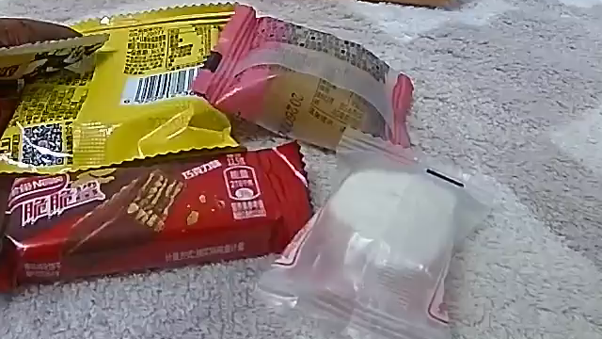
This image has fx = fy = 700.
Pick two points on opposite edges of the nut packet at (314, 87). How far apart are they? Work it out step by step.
Real size ≈ 6.4 cm
Edges: (212, 53), (405, 118)
Apparent size = sqrt((405 - 212)^2 + (118 - 53)^2) = 204 px
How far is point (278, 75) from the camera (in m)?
0.199
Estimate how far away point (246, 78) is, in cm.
20.1
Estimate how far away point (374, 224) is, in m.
0.164
